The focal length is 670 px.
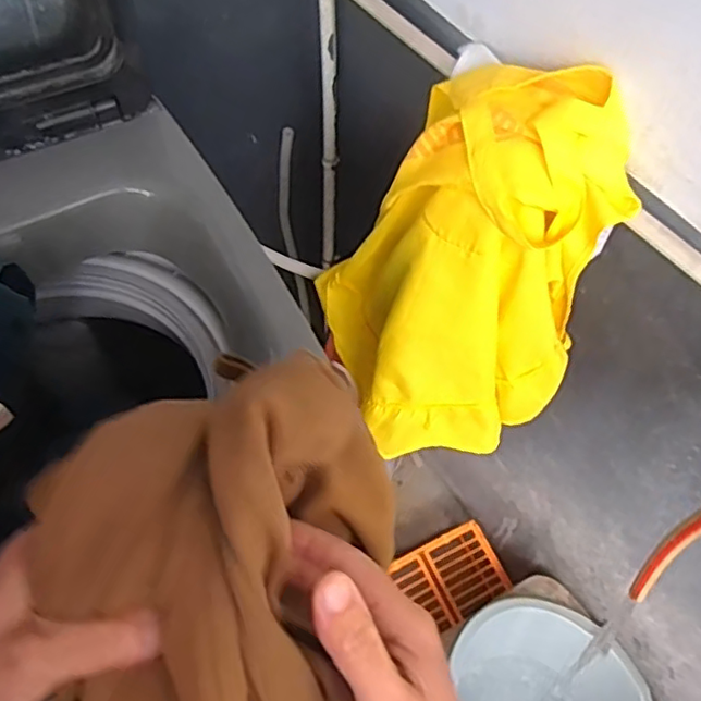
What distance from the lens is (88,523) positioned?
10.58 inches

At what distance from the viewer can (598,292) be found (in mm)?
762

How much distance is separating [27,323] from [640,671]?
1032 mm

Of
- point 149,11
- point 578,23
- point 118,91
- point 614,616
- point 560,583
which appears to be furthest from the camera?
point 560,583

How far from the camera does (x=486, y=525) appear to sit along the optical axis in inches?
52.36

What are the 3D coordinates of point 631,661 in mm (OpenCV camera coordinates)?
(452, 499, 1073)

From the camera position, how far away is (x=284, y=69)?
1.126 metres

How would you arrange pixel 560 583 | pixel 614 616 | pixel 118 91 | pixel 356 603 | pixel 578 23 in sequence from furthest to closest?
pixel 560 583, pixel 614 616, pixel 118 91, pixel 578 23, pixel 356 603

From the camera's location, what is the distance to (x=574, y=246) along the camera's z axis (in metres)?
0.650

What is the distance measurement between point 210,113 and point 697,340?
848 mm

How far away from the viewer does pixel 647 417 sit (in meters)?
0.788

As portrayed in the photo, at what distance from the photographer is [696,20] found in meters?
0.535

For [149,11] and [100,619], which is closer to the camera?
[100,619]

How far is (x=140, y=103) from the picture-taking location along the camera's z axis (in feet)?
2.459

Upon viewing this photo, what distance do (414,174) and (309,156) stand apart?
623 mm

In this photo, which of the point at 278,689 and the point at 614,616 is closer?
the point at 278,689

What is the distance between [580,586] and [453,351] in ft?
1.971

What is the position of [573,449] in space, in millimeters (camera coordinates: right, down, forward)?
(317, 140, 953)

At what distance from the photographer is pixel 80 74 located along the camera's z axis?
0.703 m

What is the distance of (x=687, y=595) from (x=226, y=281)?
2.328ft

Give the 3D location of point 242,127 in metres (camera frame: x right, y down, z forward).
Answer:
(-0.193, -0.396, 1.190)

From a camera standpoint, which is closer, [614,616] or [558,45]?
[558,45]

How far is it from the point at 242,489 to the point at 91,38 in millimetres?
608
